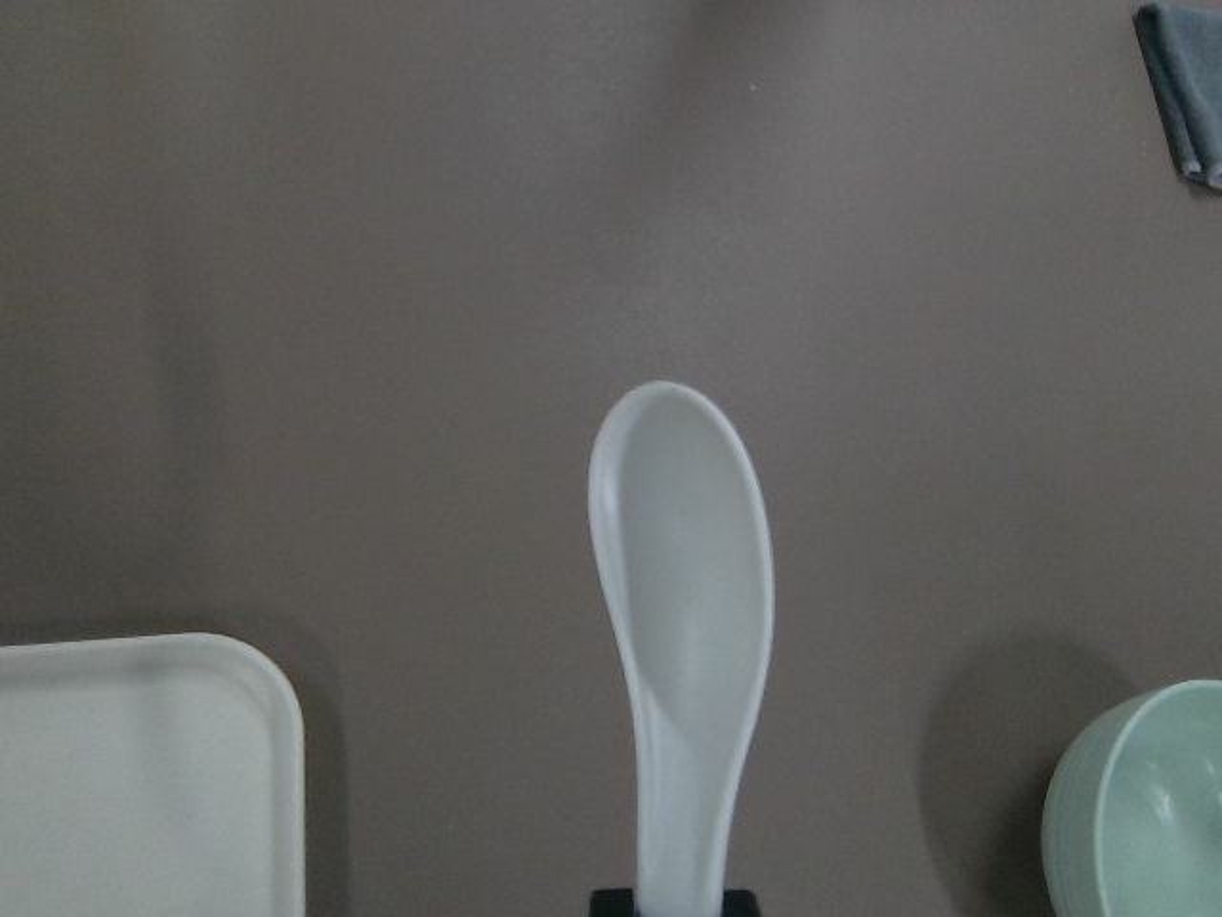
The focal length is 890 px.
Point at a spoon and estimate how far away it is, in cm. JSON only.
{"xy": [676, 505], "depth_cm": 21.1}
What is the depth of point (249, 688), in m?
0.286
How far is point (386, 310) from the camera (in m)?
0.341
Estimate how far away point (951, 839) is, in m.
0.354
